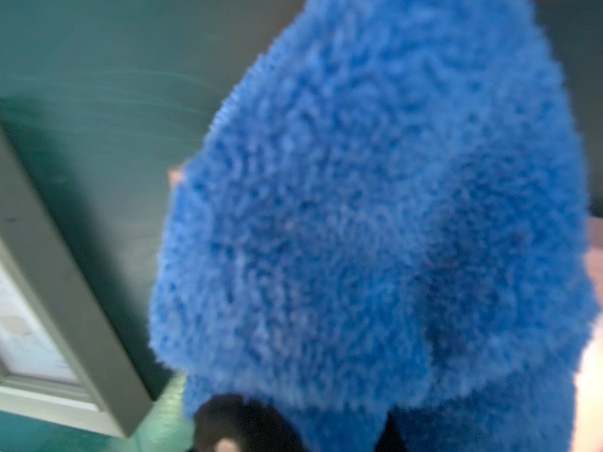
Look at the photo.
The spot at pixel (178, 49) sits 9.1 cm from the camera.
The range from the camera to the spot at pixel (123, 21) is 9.3 cm.
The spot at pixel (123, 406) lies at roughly 17.9 cm from the camera.
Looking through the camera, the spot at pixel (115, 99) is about 10.6 cm away.
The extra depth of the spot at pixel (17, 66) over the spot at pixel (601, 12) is 5.6 cm.
